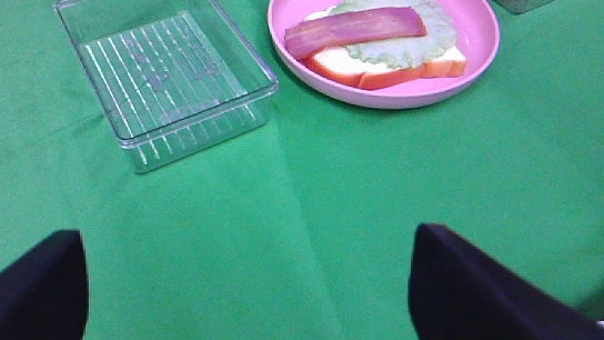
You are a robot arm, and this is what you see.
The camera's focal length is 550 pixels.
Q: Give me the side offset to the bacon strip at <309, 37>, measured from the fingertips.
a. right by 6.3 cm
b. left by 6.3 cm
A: a
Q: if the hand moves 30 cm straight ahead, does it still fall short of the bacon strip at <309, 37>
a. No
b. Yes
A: b
